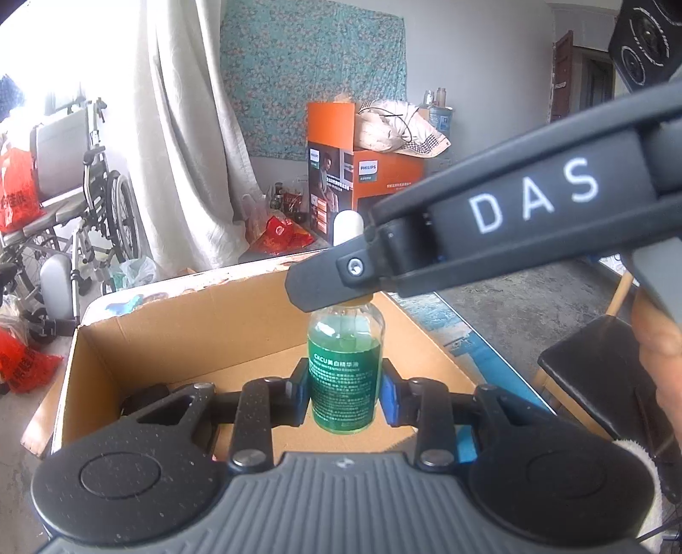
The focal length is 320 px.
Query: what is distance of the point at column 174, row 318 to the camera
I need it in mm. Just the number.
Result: 295
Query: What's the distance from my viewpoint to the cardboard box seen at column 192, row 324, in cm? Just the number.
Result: 30.9
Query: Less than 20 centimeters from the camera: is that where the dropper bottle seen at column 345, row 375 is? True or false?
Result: true
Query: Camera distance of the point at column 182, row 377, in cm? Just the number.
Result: 33.1
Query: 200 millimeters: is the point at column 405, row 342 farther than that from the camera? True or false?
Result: true
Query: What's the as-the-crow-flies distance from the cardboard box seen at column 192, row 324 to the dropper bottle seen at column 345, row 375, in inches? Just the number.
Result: 9.9
